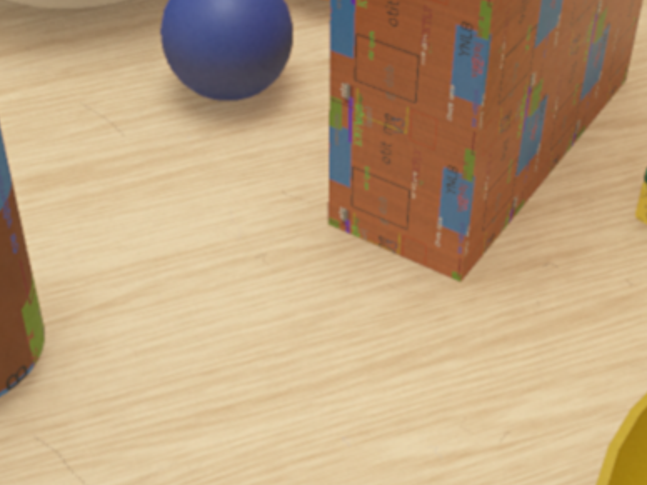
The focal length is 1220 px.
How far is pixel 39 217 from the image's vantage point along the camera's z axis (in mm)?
477

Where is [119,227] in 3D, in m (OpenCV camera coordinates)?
(-0.079, -0.006, 0.473)

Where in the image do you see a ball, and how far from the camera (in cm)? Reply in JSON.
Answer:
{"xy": [227, 34], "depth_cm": 49.4}

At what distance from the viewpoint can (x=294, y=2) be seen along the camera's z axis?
1.950 feet

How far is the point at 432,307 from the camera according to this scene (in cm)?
44.2

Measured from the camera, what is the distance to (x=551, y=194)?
489 mm

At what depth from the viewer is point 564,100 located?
1.558ft

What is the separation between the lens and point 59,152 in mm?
507

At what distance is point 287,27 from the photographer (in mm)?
511

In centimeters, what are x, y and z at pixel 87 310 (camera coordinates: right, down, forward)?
(-8.5, 2.5, 44.0)

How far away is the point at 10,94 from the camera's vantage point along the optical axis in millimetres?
538
